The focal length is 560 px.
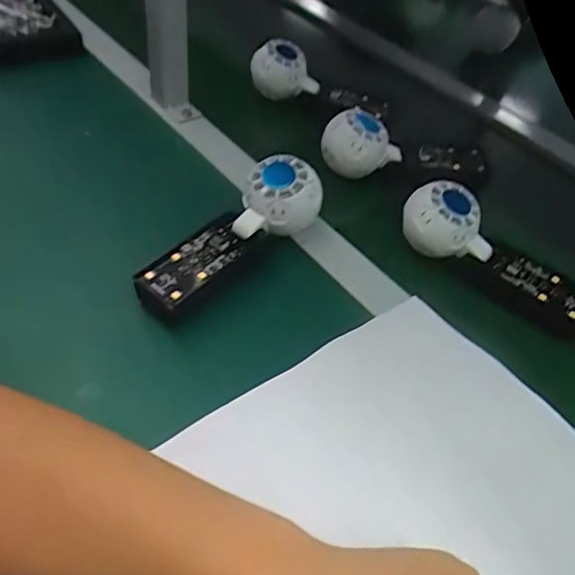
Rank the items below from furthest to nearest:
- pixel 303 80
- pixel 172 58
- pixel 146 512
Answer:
pixel 303 80
pixel 172 58
pixel 146 512

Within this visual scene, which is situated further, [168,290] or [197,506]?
[168,290]

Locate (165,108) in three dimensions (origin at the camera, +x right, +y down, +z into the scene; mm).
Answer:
(-134, -196, 609)

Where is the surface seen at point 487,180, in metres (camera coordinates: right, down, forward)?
(0.209, -0.111, 0.582)

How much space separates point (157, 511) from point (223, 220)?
244 millimetres

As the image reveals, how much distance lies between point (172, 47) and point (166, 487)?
0.419 metres

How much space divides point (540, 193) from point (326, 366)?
0.316 metres

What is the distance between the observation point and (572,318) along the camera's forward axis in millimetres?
439

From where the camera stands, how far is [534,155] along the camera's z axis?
1.831 ft

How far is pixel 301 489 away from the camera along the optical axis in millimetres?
385

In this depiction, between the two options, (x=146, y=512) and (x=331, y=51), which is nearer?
(x=146, y=512)

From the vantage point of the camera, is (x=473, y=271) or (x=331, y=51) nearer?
(x=473, y=271)

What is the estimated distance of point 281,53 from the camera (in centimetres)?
64.2

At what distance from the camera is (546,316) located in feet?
1.458

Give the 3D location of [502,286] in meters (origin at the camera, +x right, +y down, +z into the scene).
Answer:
(0.178, -0.001, 0.462)

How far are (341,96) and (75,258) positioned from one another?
364 mm

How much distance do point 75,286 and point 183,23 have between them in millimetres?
350

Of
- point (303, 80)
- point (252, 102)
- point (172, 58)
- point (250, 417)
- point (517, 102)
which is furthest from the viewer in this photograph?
point (517, 102)

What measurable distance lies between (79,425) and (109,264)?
0.394 m

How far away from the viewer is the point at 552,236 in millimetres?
552

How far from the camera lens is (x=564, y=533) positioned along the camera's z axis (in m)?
0.347

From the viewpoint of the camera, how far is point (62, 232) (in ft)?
1.935

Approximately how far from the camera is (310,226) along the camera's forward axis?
479 millimetres
